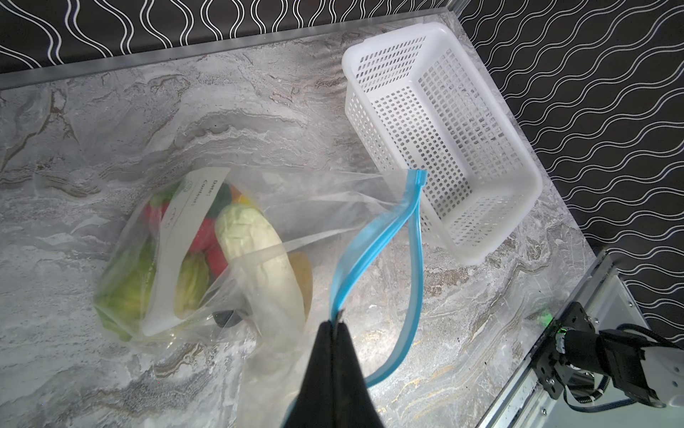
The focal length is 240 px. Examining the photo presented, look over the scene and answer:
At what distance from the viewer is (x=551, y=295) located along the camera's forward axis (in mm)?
514

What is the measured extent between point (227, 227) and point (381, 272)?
267 millimetres

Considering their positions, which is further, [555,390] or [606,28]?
[606,28]

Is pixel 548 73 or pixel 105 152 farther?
pixel 548 73

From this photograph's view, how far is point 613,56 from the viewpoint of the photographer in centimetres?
48.8

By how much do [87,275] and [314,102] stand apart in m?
0.387

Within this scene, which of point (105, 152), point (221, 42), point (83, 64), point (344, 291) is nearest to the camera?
point (344, 291)

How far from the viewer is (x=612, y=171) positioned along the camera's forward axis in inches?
21.57

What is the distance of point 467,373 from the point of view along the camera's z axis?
405 millimetres

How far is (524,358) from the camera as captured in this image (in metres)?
0.452

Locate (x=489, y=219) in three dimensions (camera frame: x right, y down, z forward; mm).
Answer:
(265, 31, 411)

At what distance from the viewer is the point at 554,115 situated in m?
0.603

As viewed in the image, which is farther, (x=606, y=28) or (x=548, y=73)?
(x=548, y=73)

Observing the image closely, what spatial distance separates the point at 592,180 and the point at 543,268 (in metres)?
0.258

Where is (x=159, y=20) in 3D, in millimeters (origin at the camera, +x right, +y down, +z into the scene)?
(-264, -251, 356)

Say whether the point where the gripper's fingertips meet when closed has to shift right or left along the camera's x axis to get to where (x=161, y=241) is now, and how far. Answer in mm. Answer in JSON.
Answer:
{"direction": "left", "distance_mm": 173}

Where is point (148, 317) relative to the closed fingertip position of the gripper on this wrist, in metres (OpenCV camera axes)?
(-0.167, 0.048, 0.119)

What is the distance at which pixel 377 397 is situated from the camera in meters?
0.348

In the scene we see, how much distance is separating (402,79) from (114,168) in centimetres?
51.0

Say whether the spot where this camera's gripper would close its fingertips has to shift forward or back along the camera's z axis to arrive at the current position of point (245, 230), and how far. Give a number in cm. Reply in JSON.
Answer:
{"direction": "forward", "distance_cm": 12.8}

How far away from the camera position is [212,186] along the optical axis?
0.257 m

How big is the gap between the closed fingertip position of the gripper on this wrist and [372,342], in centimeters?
31.7

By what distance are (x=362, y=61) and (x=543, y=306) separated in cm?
58.2

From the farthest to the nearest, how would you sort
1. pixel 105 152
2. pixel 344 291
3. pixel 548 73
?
1. pixel 548 73
2. pixel 105 152
3. pixel 344 291

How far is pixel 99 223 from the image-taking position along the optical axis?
0.292m

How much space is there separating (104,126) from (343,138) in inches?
13.60

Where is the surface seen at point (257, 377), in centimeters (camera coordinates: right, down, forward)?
(-10.1, 21.2, 30.7)
